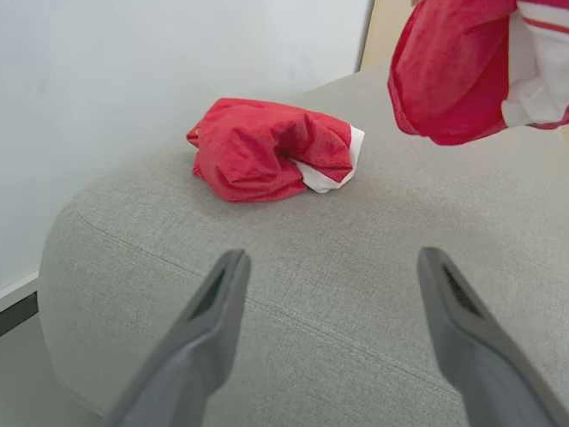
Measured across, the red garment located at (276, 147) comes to 0.089 m.
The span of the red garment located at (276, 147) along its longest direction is 0.152 m.
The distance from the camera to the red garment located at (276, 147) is 0.380 m.
